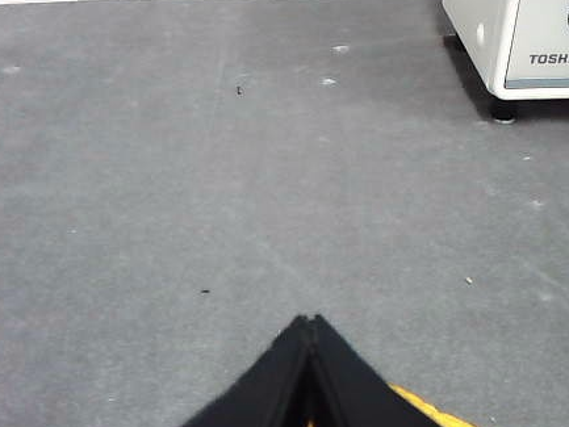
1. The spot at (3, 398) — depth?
25.9 centimeters.
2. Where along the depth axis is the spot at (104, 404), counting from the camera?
25.4 centimeters.
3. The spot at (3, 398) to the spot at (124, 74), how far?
35.0 centimeters.
